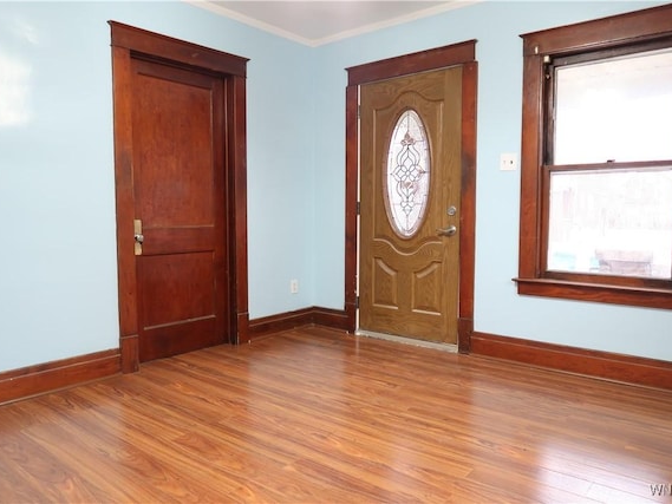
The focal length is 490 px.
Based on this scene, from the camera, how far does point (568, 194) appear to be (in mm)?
3210

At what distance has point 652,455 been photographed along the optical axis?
2064 millimetres

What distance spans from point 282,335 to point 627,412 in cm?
255

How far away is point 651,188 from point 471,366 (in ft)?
5.10

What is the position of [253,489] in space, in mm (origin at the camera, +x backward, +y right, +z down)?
(-1824, -307, 881)

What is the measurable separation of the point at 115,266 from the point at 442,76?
2.63 m

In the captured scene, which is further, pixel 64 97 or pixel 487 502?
pixel 64 97

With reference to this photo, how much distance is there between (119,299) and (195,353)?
75 cm

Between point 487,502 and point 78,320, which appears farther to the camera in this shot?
point 78,320

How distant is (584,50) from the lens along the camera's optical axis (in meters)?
3.06

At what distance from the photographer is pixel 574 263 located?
3.21 metres

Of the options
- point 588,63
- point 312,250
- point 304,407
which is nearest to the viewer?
point 304,407

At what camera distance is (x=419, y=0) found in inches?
137

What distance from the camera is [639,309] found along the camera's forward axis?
2904mm

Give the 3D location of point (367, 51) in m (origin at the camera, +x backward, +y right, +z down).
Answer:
(-4.05, 0.26, -1.66)

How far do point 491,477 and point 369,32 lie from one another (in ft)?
11.3

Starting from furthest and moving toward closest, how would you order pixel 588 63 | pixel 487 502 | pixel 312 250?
1. pixel 312 250
2. pixel 588 63
3. pixel 487 502

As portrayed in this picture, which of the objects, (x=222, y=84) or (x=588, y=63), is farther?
(x=222, y=84)

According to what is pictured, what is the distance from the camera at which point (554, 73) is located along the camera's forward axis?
3.22 meters

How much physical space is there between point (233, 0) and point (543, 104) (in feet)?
7.44

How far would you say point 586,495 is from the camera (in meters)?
1.77

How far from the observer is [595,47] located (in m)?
3.01

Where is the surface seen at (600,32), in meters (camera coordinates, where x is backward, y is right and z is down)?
(-2.96, 1.61, -1.33)
